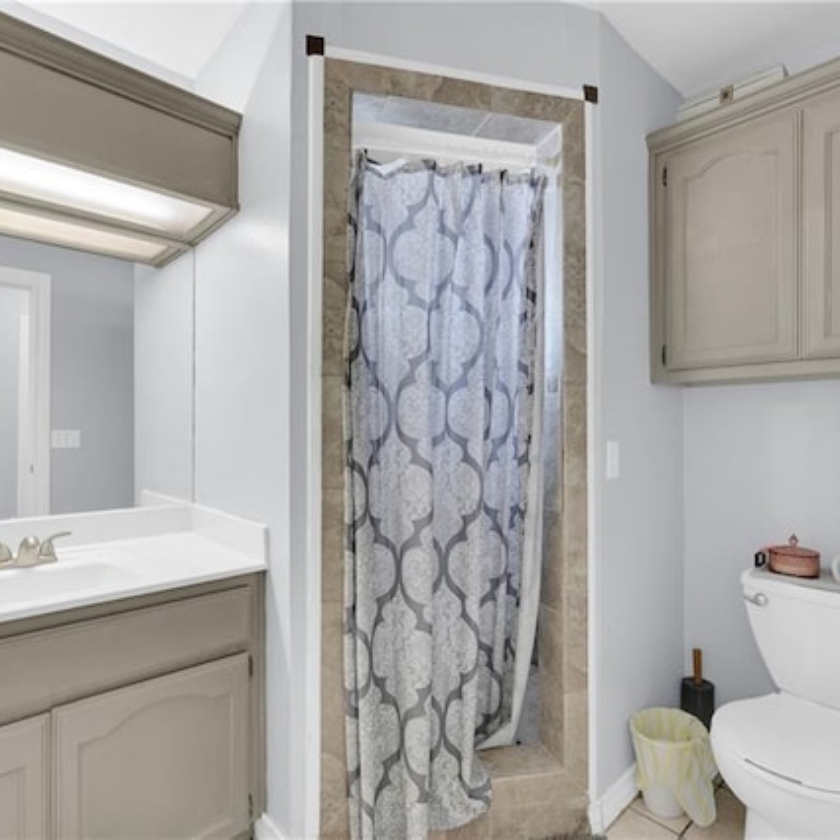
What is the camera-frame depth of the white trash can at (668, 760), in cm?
178.6
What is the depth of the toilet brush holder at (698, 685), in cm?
208.8
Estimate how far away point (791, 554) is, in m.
1.85
